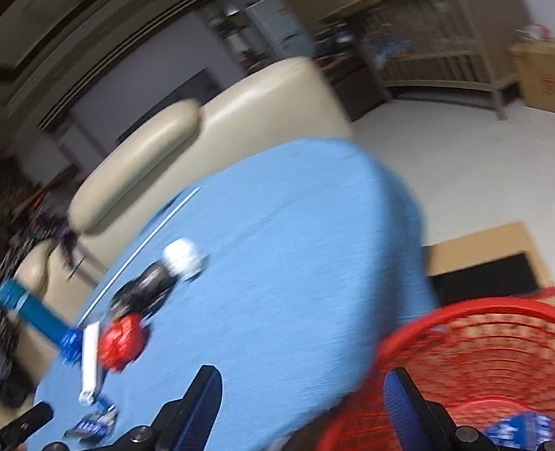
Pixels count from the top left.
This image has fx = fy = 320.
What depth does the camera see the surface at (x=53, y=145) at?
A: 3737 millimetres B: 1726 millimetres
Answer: A: 3737 millimetres
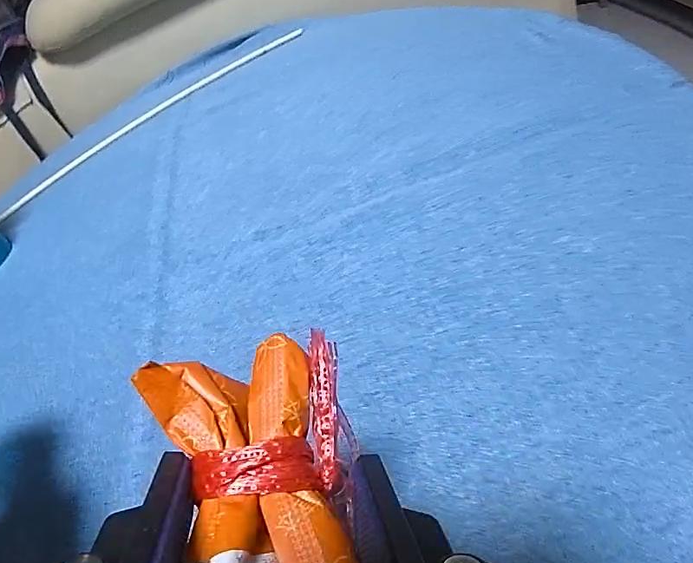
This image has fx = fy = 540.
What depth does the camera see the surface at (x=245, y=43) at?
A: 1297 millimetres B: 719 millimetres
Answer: B: 719 millimetres
